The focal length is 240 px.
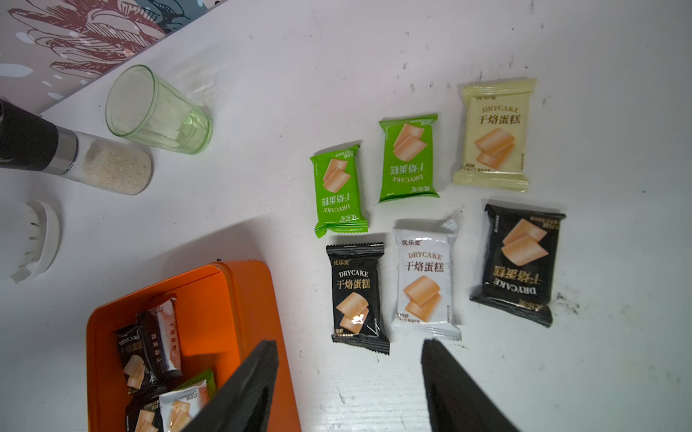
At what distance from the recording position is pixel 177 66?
0.348m

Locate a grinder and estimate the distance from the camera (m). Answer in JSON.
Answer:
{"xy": [74, 157], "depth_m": 0.265}

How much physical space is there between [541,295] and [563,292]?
0.026 m

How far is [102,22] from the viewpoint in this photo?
368mm

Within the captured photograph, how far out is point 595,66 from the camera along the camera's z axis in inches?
7.85

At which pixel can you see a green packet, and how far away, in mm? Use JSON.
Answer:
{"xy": [338, 189], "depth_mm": 234}

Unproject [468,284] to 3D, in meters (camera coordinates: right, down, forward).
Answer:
(0.103, 0.055, 0.204)

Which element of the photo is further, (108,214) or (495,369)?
(108,214)

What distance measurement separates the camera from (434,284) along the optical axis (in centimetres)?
19.8

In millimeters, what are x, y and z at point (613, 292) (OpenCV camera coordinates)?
(196, 53, 176)

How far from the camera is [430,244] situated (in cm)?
20.3

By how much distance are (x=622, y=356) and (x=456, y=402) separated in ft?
0.655

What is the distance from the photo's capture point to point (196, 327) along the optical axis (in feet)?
0.897

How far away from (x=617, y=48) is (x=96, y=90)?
2.183 feet

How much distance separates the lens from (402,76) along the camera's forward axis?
247 millimetres

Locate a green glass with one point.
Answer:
[157,112]

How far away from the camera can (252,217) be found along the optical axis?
27.5 cm

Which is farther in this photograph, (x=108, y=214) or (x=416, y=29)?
(x=108, y=214)

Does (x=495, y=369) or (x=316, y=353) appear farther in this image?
(x=316, y=353)

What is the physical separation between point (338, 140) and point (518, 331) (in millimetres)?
223
